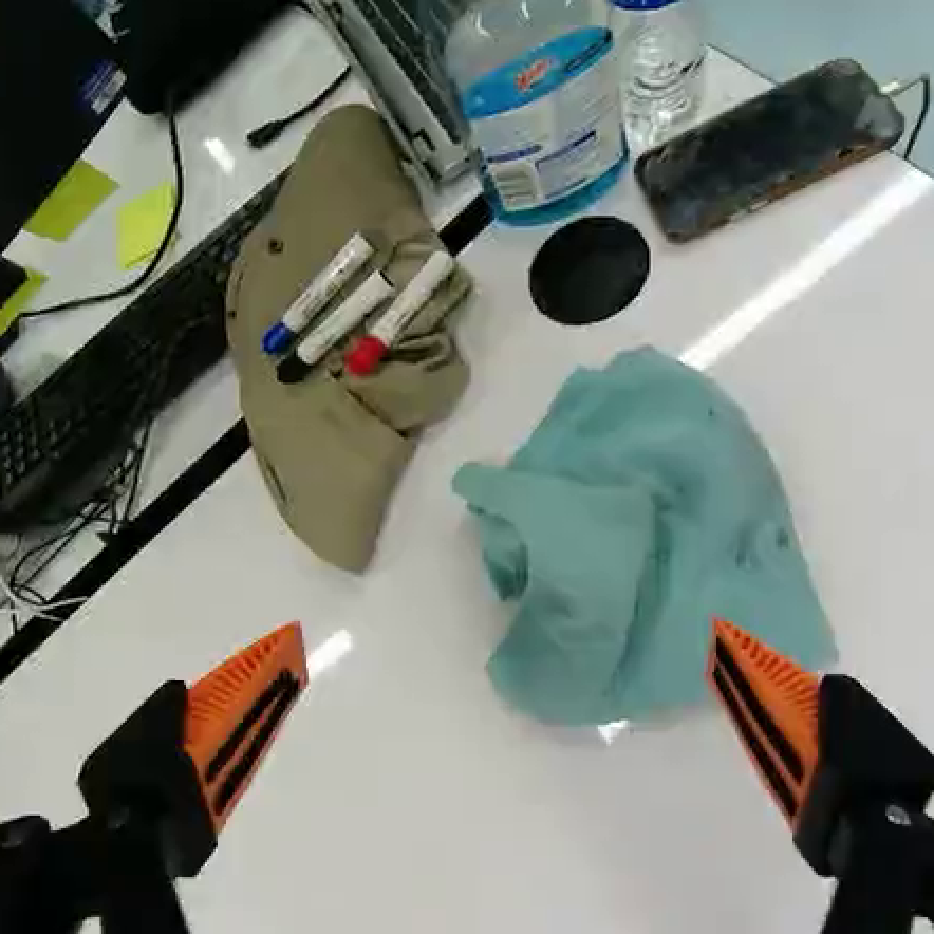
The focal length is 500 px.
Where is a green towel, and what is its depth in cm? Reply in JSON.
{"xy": [658, 554], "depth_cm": 29.4}
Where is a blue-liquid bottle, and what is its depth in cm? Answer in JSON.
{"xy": [539, 127], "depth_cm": 32.0}
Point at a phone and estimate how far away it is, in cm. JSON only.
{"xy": [772, 151], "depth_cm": 34.0}
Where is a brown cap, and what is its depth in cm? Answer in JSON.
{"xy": [370, 451], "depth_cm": 37.6}
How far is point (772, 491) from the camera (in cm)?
29.1
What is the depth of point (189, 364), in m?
0.469
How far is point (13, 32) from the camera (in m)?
0.304
